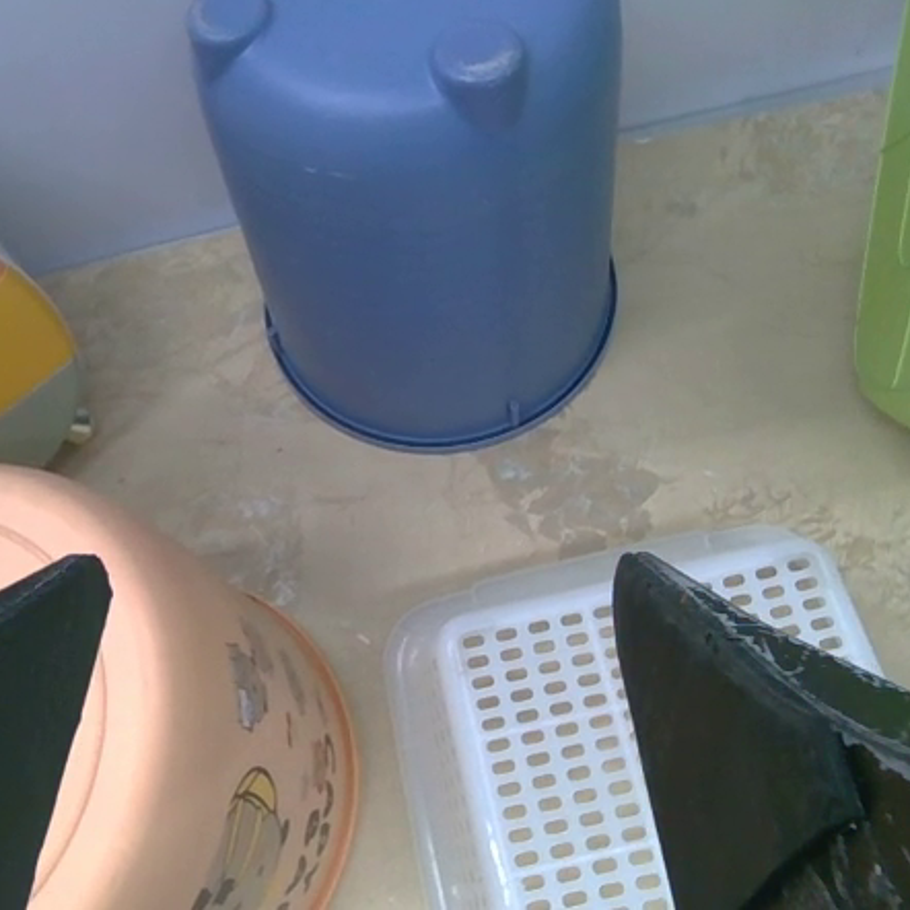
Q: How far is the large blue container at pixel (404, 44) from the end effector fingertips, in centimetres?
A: 27.7
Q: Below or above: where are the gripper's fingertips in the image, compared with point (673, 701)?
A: Above
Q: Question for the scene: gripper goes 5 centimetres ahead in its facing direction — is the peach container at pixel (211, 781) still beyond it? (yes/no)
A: No
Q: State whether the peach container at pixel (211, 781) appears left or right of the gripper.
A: left
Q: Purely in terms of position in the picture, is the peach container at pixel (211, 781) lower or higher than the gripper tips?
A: Lower
